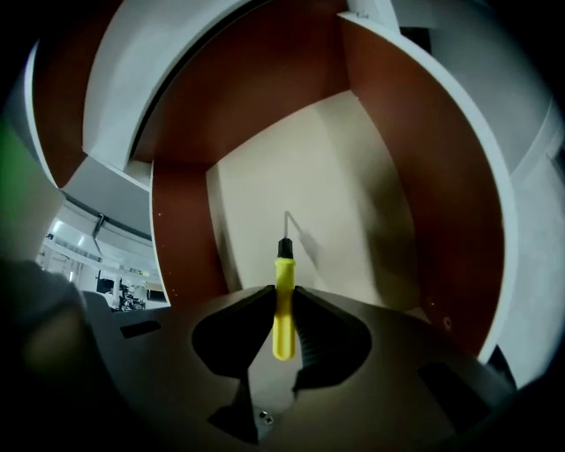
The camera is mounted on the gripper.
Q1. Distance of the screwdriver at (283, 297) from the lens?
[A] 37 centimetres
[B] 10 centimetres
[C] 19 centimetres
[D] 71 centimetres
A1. B

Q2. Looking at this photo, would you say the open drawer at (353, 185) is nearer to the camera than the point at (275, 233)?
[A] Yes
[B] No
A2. A

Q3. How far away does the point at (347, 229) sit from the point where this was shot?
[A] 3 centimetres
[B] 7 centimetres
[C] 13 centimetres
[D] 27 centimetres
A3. C

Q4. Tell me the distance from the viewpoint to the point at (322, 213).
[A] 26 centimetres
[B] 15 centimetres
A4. B

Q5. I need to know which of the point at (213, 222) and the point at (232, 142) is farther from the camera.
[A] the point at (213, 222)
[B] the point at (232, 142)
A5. A

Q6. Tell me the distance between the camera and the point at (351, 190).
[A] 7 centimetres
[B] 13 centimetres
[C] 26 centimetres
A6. B

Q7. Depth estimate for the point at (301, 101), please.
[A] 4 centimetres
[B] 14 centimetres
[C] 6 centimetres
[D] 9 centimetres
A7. B

